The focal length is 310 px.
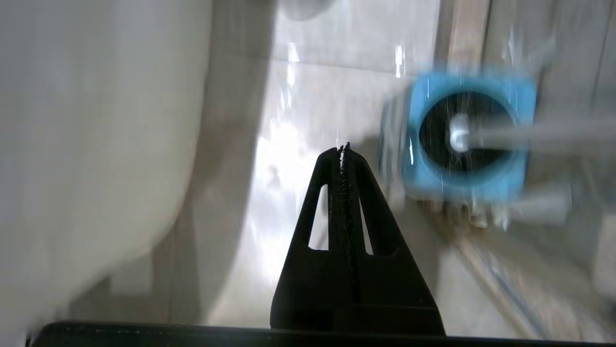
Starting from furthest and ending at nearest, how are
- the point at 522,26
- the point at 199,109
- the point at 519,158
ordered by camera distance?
the point at 199,109, the point at 522,26, the point at 519,158

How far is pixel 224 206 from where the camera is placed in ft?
1.420

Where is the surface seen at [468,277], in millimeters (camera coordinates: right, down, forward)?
(225, 142, 427)

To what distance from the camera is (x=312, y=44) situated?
1.321 feet

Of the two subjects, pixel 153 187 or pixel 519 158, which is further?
pixel 153 187

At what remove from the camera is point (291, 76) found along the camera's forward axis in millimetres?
409

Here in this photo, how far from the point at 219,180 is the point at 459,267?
1.166 feet

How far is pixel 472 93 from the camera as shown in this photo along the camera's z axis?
234 mm

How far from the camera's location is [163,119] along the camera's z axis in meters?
0.355

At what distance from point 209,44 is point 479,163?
1.158ft

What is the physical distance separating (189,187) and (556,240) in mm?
489

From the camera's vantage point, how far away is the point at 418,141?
0.245 metres

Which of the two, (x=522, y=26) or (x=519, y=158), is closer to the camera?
(x=519, y=158)

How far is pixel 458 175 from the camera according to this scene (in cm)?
24.5

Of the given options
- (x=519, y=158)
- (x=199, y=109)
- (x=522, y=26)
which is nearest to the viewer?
(x=519, y=158)

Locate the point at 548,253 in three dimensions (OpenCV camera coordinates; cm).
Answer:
(30.6, 9.9, 38.6)

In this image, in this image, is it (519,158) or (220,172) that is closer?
(519,158)

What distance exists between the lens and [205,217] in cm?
43.6

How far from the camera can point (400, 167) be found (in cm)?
26.5

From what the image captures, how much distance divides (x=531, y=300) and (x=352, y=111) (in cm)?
32.8

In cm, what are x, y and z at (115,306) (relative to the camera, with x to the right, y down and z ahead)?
(-29.1, 19.9, 46.5)

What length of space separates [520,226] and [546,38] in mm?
224

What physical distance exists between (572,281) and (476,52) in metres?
0.316
